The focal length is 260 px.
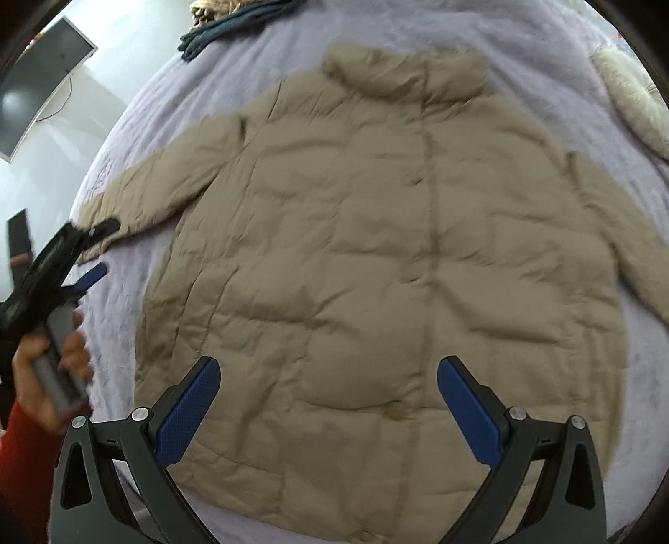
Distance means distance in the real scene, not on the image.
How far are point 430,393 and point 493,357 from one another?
59 millimetres

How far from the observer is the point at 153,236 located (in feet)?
1.054

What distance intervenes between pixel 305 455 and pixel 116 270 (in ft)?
1.346

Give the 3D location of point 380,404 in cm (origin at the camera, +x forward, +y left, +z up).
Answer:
(17.1, -3.8, -8.7)

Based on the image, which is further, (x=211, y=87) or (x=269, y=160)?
(x=211, y=87)

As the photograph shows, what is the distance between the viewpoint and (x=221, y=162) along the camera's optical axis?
27.4cm

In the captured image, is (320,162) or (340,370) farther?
(320,162)

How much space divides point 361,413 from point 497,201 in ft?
0.745

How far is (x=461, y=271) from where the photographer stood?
0.624ft

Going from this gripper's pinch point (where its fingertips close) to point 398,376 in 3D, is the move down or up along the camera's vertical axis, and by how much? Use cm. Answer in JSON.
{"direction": "down", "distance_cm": 3.1}

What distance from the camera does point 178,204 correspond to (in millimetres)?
280

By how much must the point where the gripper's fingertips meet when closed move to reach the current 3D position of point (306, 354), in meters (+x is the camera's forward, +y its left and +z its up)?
(0.062, 0.017, -0.016)

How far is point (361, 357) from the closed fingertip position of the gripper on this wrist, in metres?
0.062

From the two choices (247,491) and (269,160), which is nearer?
(247,491)

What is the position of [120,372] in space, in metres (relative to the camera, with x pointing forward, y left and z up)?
(0.286, 0.320, -0.135)

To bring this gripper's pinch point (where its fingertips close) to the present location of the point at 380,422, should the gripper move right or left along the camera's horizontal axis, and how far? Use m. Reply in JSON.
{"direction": "right", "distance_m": 0.038}

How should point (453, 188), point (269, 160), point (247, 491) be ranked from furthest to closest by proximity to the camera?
1. point (269, 160)
2. point (453, 188)
3. point (247, 491)

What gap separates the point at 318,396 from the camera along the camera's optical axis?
0.593 ft

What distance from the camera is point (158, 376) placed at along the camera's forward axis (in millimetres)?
217

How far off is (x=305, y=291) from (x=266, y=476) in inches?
6.39

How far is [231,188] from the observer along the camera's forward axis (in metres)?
0.257

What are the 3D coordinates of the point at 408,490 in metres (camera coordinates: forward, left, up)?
(0.142, -0.061, -0.155)

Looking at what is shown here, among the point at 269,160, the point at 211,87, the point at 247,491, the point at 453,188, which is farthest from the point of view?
the point at 211,87

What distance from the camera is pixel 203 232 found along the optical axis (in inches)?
9.65

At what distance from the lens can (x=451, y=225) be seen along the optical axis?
0.204 meters

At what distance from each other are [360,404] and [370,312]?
0.069 m

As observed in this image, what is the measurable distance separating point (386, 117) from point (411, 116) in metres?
0.032
